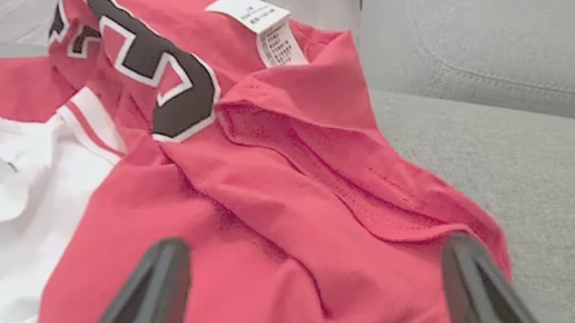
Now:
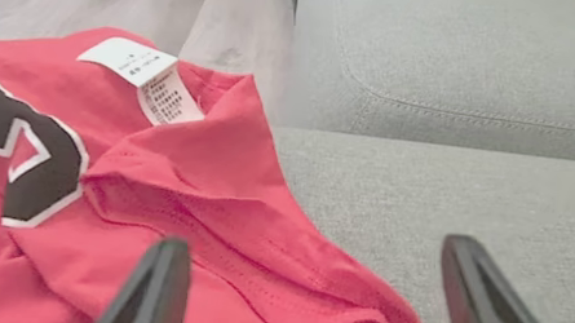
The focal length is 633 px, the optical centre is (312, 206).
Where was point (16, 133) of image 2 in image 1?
[164, 65]
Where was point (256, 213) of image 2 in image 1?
[358, 144]
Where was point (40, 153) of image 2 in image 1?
[184, 82]
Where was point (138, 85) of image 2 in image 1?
[258, 33]
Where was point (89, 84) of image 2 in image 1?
[218, 30]
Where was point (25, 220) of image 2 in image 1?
[171, 136]
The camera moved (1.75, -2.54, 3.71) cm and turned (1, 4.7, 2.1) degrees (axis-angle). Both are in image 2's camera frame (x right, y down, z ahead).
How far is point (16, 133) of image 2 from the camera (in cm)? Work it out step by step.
Match in image 1: (164, 65)
Lens distortion: small
Corrected for the turn = (164, 65) rotated by (-1, -4.7, -2.1) degrees = (104, 80)
Shift in x = 104 - 16 = 88 px
Pixels from centre = 104 - 312 = -208 px
Depth = (focal length * move right - pixels from centre * move ahead) / shift = (633 * 1.75 - (-208) * 3.71) / 88 = (1107.75 - (-771.68)) / 88 = 1879.43 / 88 = 21.4 cm
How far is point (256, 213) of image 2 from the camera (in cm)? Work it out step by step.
Match in image 1: (358, 144)
Lens distortion: small
Corrected for the turn = (358, 144) rotated by (-1, -4.7, -2.1) degrees = (304, 155)
Shift in y = 155 - 213 = -58 px
Pixels from centre = 155 - 206 = -51 px
Depth = (focal length * move down - pixels from centre * move ahead) / shift = (633 * (-2.54) - (-51) * 3.71) / (-58) = (-1607.82 - (-189.21)) / (-58) = -1418.61 / (-58) = 24.5 cm
